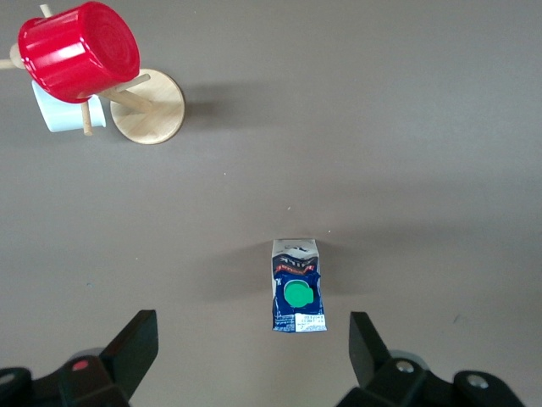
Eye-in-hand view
The 3D distance between the spot at (202,193) and the spot at (172,199) comes to 57 mm.
The 3D distance between the spot at (460,79) and the spot at (30,162) comes to 770 mm.
The 3D distance between the spot at (24,231) and the spot at (155,270) comes to 250 mm.
The spot at (155,270) has a depth from the camera of 612 mm.
The depth at the spot at (202,193) is 591 mm.
